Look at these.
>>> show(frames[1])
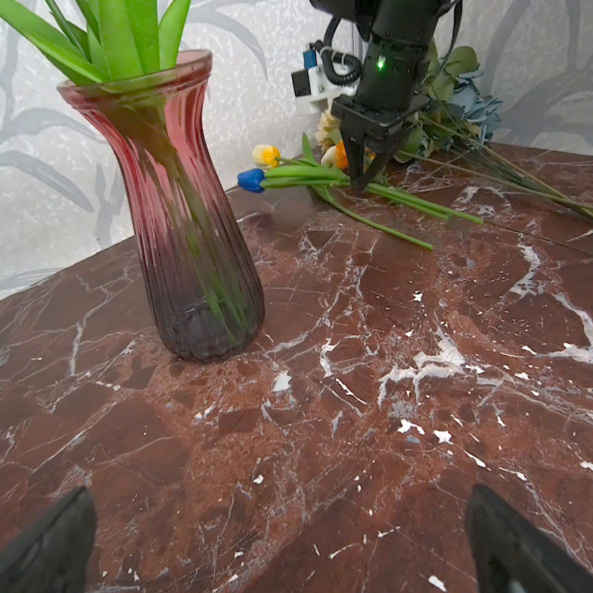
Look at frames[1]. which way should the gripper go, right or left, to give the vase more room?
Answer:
right
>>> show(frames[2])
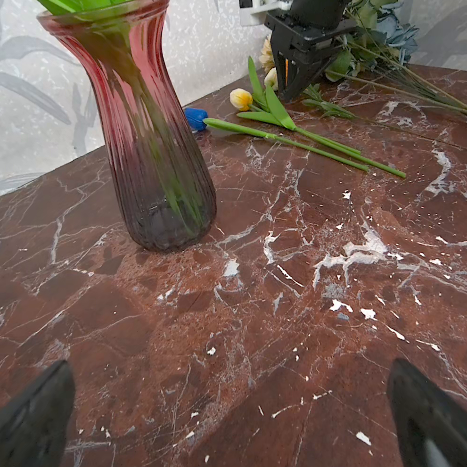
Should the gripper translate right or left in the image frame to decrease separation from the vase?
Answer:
left
